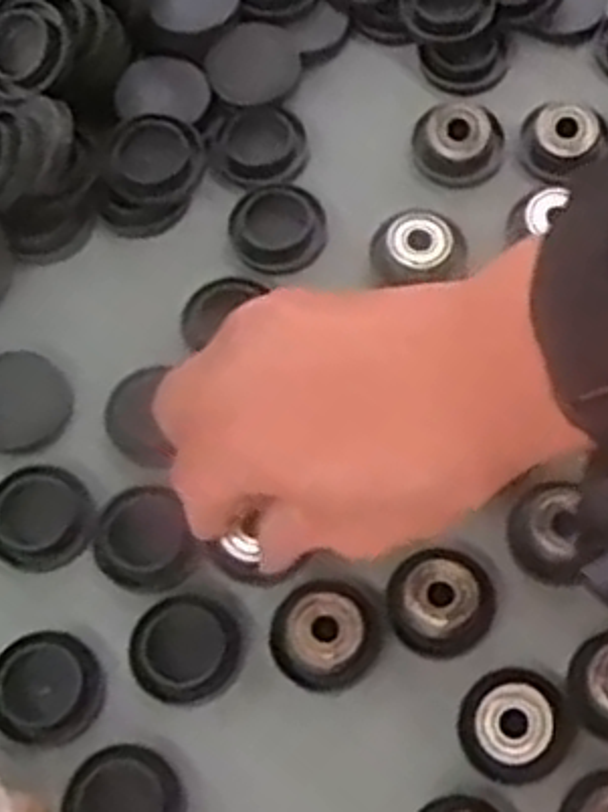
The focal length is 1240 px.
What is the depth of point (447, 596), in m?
0.360
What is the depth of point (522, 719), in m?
0.347
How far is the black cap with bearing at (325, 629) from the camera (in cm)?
36.1
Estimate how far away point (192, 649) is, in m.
0.358
